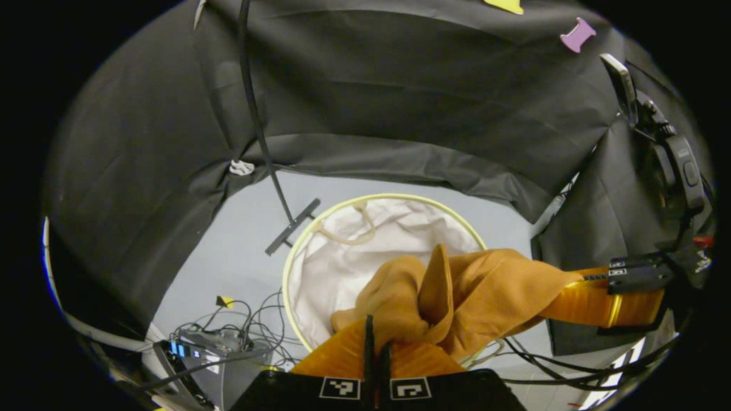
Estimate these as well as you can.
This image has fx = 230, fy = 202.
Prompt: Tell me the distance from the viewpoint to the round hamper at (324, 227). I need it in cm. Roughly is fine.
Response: Its depth is about 40 centimeters.

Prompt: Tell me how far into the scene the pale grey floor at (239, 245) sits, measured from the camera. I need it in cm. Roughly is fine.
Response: Estimated at 83 centimeters.

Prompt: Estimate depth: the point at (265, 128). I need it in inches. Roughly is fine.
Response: Somewhere near 35 inches.

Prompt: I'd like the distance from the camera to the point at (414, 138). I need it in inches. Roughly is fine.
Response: Roughly 34 inches.

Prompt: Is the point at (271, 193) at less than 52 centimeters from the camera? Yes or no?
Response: no

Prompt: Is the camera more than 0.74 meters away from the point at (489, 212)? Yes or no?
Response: yes

